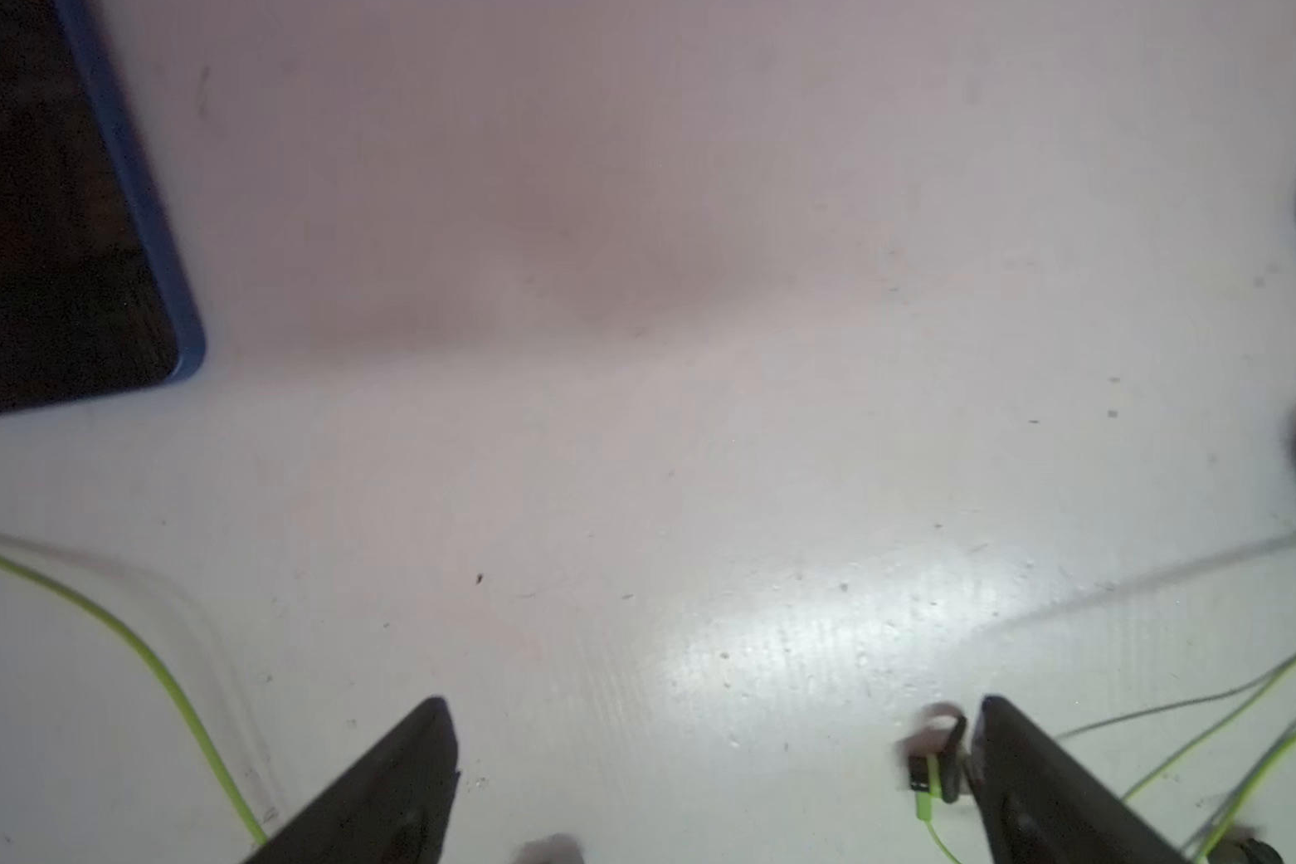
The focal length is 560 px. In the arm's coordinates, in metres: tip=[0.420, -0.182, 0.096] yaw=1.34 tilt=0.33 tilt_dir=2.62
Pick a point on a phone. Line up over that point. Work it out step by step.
Phone: pixel (53, 304)
Spot straight below the gripper: (685, 546)
Offset right in the image ≈ -0.161 m
Offset up in the image ≈ 0.070 m
Image right, in the arm's axes = (cos(yaw), sin(yaw)) = (cos(1.34), sin(1.34)) = (0.229, 0.973)
Image up, in the arm's axes = (-sin(yaw), cos(yaw)) = (-0.973, 0.229)
Move = offset right × image right + offset up × image up = -0.161 × (0.229, 0.973) + 0.070 × (-0.973, 0.229) = (-0.105, -0.141) m
Target = tip + move = (0.420, -0.182) + (-0.105, -0.141) = (0.315, -0.323) m
Distance to move = √((-0.105)² + (-0.141)²) = 0.176 m
Already lined up (within 0.02 m)? 0.176 ≥ 0.02, so no
